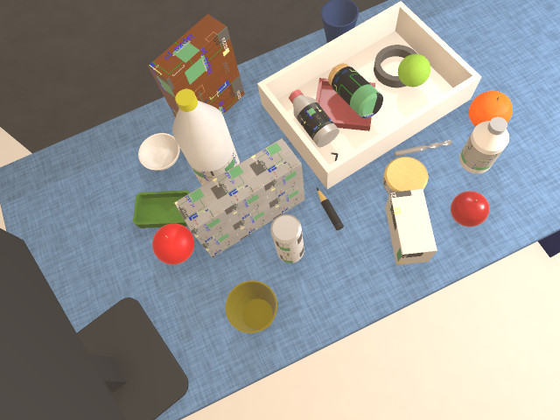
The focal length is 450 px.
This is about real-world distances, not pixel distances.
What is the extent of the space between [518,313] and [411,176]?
97.8cm

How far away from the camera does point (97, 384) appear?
66.8cm

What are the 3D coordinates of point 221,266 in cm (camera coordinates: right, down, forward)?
(-11.5, 11.2, 88.8)

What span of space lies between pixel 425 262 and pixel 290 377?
2.867 feet

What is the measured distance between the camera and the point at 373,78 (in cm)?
102.2

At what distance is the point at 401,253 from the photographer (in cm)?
80.1

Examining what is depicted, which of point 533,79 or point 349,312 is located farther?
point 533,79

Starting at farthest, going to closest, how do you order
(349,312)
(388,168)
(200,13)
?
(200,13) > (388,168) > (349,312)

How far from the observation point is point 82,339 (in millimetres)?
847

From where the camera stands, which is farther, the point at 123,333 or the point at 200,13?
the point at 200,13

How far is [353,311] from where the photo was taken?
2.733ft

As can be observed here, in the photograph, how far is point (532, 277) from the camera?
160.1 cm

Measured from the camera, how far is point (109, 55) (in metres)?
1.151

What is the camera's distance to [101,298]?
0.884 m

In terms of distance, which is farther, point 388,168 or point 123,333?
point 388,168

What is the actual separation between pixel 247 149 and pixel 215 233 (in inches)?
9.85

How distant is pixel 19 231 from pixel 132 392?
0.432m

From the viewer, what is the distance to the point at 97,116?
1.313 m

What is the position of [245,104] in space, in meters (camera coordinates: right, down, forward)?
(-0.079, -0.241, 1.029)

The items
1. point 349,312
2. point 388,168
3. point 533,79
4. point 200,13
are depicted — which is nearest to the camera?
point 349,312

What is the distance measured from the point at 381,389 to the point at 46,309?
1165mm

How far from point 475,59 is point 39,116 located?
3.671 feet

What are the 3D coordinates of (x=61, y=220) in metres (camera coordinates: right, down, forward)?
(-0.465, 0.023, 0.957)
